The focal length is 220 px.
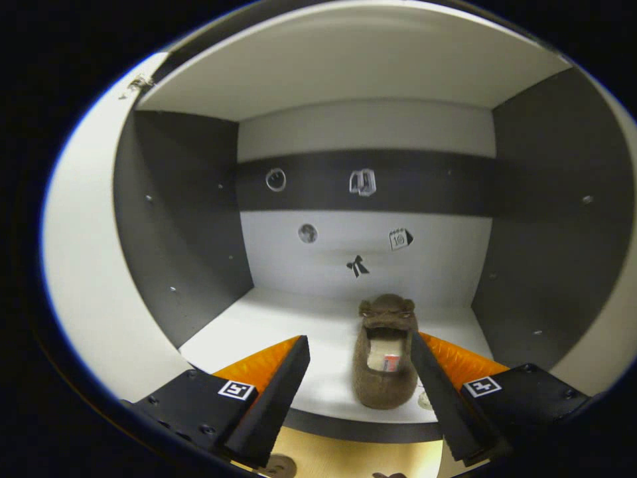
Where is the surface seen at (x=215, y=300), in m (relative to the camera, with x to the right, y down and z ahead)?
(-0.213, 0.134, 0.375)

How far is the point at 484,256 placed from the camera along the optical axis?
29.1 centimetres

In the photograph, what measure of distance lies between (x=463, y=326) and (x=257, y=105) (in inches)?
23.17

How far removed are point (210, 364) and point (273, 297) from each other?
0.23 metres

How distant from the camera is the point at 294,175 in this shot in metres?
0.38

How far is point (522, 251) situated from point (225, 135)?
1.811ft

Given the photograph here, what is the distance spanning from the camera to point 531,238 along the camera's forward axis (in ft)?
0.49

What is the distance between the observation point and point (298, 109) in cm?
33.9

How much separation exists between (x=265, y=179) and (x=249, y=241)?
158 mm

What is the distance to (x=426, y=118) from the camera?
0.872 feet

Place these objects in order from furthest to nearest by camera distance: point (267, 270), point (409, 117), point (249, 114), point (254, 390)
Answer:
point (267, 270), point (249, 114), point (409, 117), point (254, 390)

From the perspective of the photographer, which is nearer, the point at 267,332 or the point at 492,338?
the point at 492,338

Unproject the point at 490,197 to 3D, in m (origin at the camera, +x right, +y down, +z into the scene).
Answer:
(0.280, -0.083, 0.262)

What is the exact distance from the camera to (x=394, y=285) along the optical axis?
1.215 feet

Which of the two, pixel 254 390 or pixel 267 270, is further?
pixel 267 270

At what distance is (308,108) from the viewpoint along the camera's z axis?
13.06 inches

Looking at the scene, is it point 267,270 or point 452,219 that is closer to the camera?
point 452,219

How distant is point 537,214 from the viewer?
13.6cm

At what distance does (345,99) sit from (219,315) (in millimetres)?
526

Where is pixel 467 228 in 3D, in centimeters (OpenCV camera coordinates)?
(24.8, -2.3, 29.3)

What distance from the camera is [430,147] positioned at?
0.28m

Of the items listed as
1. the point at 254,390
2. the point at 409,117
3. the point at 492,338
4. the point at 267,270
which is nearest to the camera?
the point at 254,390

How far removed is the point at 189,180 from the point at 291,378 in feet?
1.17
